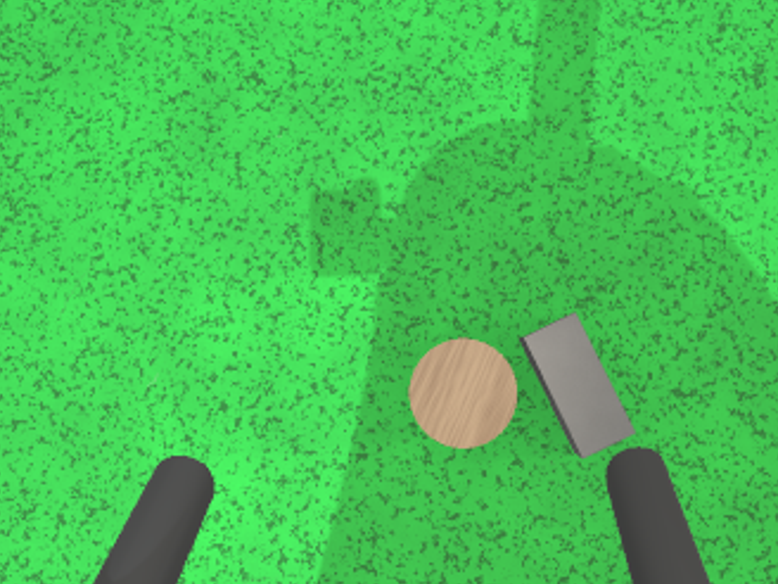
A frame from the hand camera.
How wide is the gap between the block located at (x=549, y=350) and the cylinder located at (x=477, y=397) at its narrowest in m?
About 0.013 metres.
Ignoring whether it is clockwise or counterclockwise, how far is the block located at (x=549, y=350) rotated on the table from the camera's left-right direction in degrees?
About 65°.
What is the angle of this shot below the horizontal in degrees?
About 82°.
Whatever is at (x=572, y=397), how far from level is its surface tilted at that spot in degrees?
About 1°.
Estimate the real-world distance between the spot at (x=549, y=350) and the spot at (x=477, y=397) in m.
About 0.049 metres.
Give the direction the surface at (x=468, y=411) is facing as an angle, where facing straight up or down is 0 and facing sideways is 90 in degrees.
About 0°.
